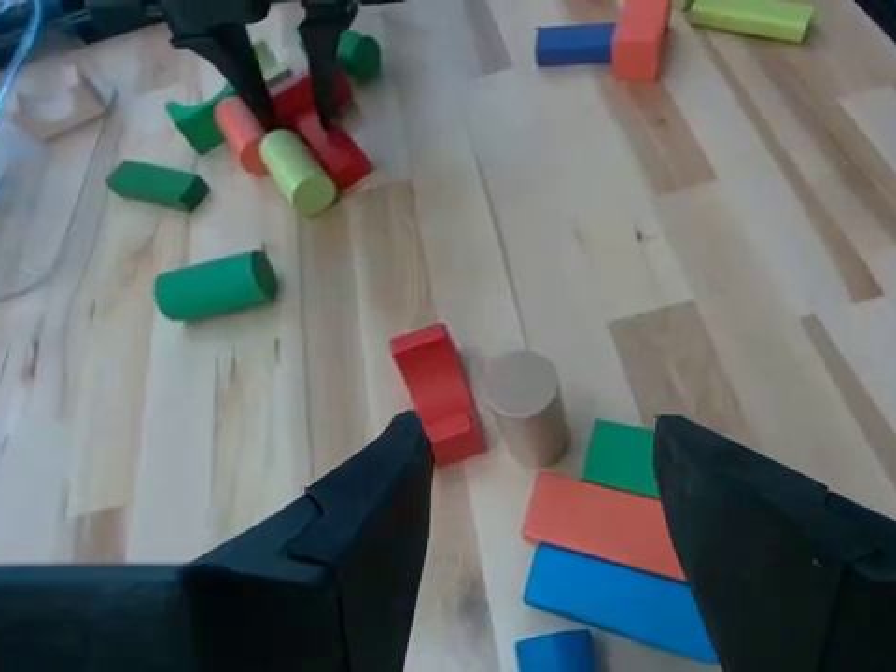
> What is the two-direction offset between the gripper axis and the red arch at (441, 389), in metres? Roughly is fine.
left: 0.03 m and down: 0.07 m
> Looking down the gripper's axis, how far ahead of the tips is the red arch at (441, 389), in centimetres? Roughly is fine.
18 cm
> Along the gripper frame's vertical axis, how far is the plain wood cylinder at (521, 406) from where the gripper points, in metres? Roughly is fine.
down: 0.05 m
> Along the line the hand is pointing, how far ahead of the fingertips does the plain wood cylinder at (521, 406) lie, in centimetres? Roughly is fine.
12 cm
